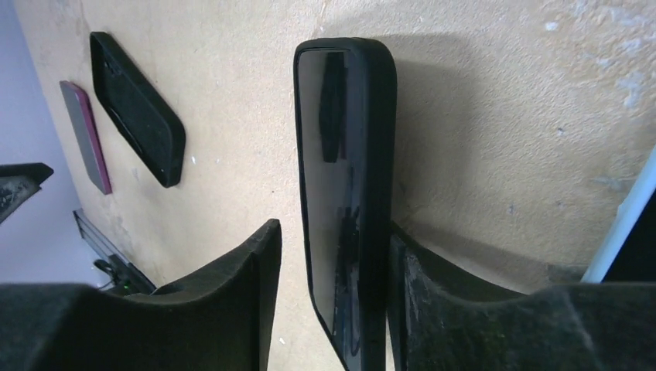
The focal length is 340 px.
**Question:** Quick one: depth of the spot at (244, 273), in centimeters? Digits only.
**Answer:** 8.7

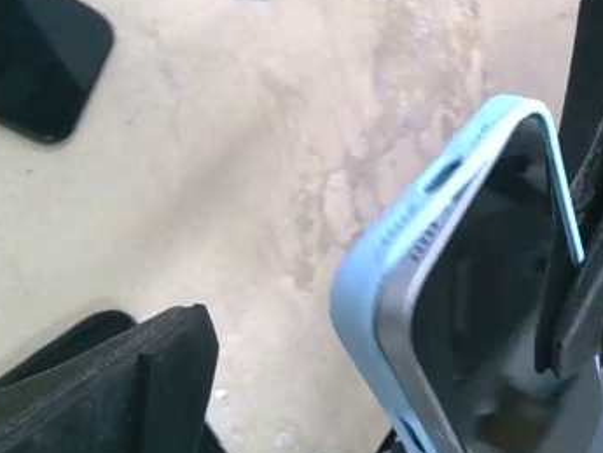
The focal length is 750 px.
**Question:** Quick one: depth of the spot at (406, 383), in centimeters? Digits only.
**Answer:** 15.9

